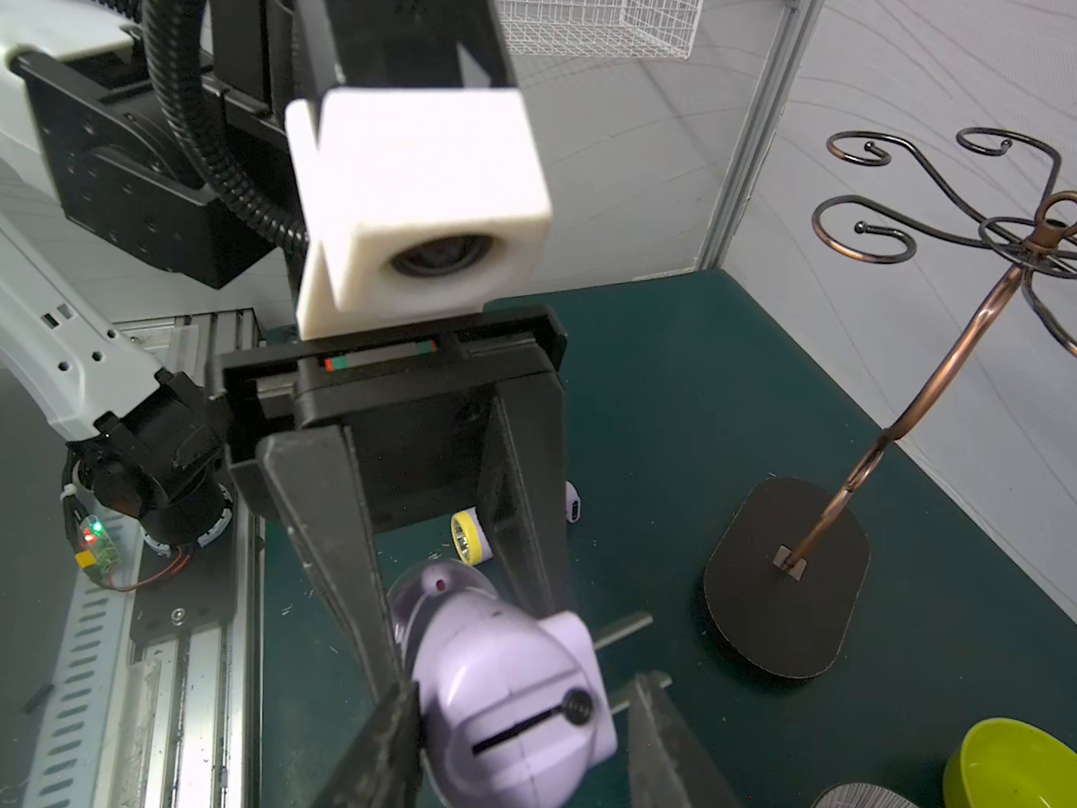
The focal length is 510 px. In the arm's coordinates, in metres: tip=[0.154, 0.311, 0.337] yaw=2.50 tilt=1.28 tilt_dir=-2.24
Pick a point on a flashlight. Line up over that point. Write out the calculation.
Flashlight: pixel (505, 727)
Going straight down, the gripper lands at: (518, 711)
Offset right in the picture ~ -0.002 m
Offset up in the picture ~ -0.002 m
Picture right, in the arm's axes = (cos(yaw), sin(yaw)) = (cos(2.50), sin(2.50)) = (-0.801, 0.598)
Picture up, in the arm's axes = (-sin(yaw), cos(yaw)) = (-0.598, -0.801)
Move = offset right * picture right + offset up * picture up = -0.002 * (-0.801, 0.598) + (-0.002) * (-0.598, -0.801) = (0.003, 0.000) m
Goal = tip + move = (0.154, 0.311) + (0.003, 0.000) = (0.157, 0.311) m
Distance to move = sqrt(0.003**2 + 0.000**2) = 0.003 m
Lined up to begin with (within 0.02 m)? 0.003 < 0.02, so yes
